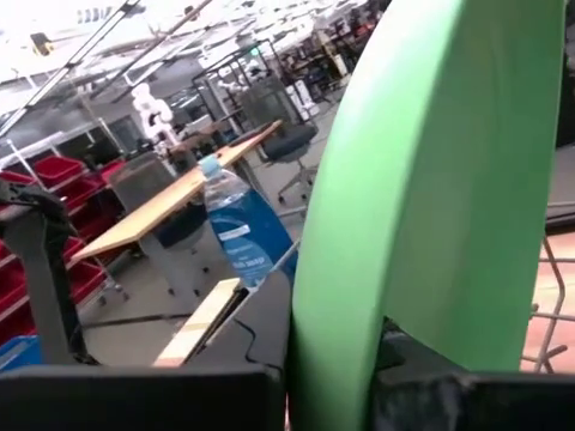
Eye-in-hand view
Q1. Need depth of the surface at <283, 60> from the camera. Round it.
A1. roughly 4.9 metres

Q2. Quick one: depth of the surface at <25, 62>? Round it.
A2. roughly 4.0 metres

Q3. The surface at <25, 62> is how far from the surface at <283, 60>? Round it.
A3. roughly 2.9 metres

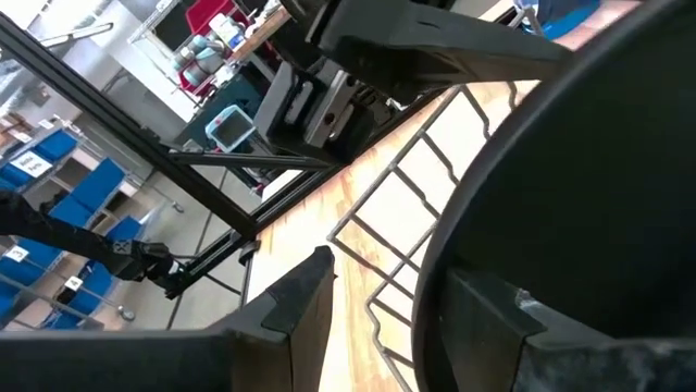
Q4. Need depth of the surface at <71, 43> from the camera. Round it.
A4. roughly 4.0 metres

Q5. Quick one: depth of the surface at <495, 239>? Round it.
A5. roughly 0.1 metres

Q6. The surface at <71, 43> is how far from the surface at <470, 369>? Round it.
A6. roughly 5.4 metres

